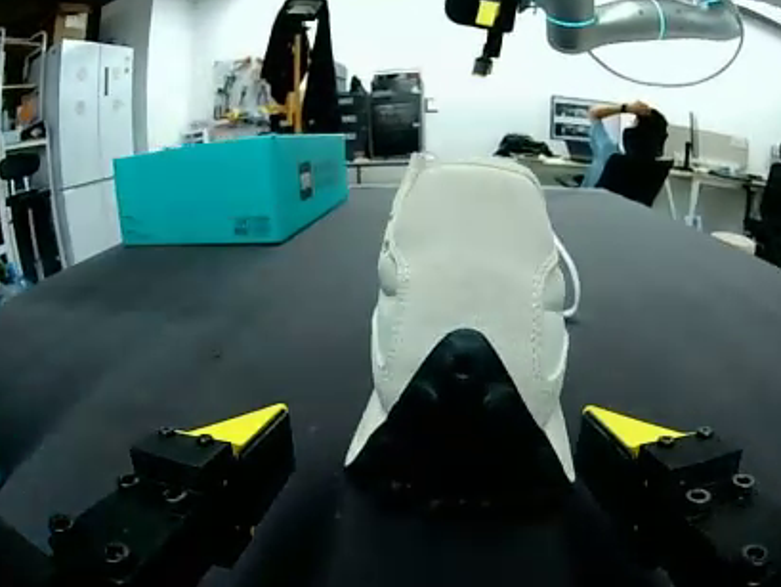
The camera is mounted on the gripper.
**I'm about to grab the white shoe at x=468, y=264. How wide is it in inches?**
2.3

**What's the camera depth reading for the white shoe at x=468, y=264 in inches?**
4.6

